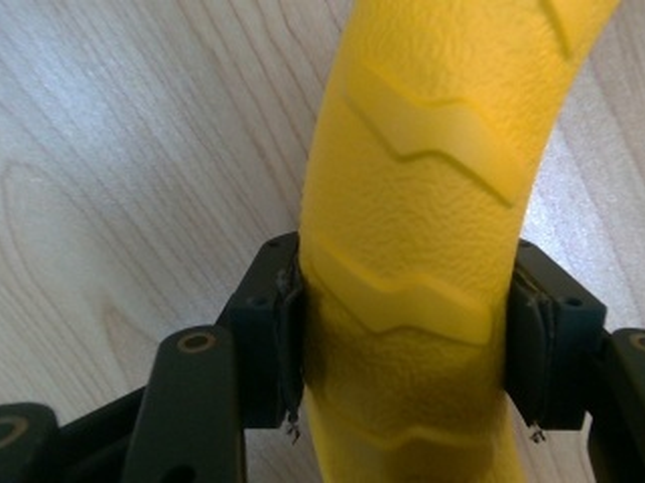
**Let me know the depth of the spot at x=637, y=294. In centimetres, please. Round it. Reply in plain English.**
The distance from the camera to the spot at x=637, y=294 is 10 cm.

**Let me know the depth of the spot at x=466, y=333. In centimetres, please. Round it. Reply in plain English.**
The distance from the camera to the spot at x=466, y=333 is 6 cm.

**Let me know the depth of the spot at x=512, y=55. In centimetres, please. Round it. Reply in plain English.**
The distance from the camera to the spot at x=512, y=55 is 5 cm.

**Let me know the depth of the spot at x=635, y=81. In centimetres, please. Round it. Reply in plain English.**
The distance from the camera to the spot at x=635, y=81 is 9 cm.

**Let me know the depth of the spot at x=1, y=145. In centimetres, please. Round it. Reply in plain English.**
The distance from the camera to the spot at x=1, y=145 is 11 cm.

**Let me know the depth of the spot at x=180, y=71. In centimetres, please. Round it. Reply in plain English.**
The distance from the camera to the spot at x=180, y=71 is 11 cm.

